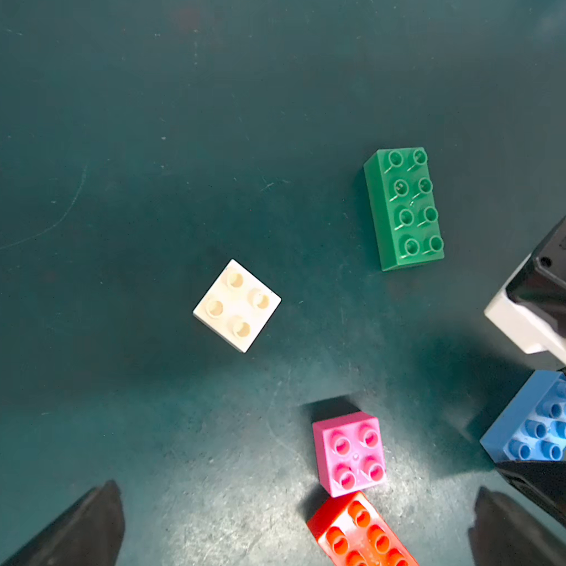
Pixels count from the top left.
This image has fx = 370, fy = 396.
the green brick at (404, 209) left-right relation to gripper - Right.
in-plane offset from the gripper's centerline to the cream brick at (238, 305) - Left by 30 mm, then up by 5 mm.
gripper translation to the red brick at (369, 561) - Right by 36 mm, then down by 105 mm, then forward by 51 mm.
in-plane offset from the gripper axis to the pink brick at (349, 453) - Right by 26 mm, then down by 60 mm.
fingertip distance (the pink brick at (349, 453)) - 99 mm.
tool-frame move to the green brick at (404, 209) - Right by 59 mm, then up by 39 mm, then forward by 145 mm.
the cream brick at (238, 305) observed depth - 184 mm.
